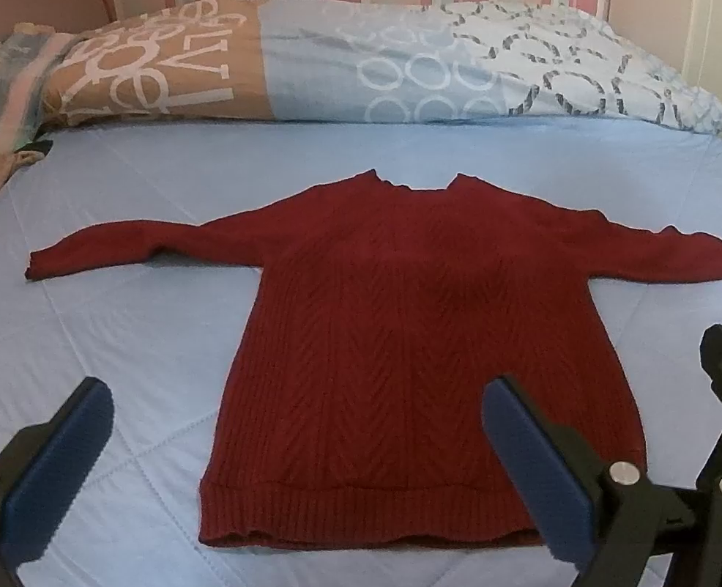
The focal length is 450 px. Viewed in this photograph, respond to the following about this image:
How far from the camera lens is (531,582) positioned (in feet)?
0.98

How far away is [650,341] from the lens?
18.96 inches

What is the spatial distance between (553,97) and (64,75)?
1.15m

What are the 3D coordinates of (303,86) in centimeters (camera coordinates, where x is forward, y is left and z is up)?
(83.3, 10.8, 41.4)

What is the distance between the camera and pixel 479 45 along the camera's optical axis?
937mm

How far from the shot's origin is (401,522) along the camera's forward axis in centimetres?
32.9

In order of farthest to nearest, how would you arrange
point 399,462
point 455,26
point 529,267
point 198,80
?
point 455,26, point 198,80, point 529,267, point 399,462

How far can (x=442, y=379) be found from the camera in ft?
1.43

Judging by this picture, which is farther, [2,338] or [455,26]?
[455,26]

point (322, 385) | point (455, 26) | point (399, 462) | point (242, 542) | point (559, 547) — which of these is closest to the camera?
point (559, 547)

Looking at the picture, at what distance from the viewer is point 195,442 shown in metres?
0.38

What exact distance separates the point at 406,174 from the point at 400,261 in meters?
0.24

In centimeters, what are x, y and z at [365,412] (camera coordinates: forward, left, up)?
(40.6, -0.6, -10.9)

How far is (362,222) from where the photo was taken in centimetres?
62.1

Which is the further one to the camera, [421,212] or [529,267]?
[421,212]

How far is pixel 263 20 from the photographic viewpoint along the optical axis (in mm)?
894

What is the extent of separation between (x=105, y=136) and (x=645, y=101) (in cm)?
130.3

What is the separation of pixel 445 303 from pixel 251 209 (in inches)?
12.88

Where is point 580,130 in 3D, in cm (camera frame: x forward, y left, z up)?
(87.8, -50.3, 34.3)

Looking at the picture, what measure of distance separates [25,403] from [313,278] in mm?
367

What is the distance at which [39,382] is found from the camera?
40.3 centimetres

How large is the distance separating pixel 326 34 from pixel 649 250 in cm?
75.8

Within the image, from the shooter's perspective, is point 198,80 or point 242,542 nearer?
point 242,542
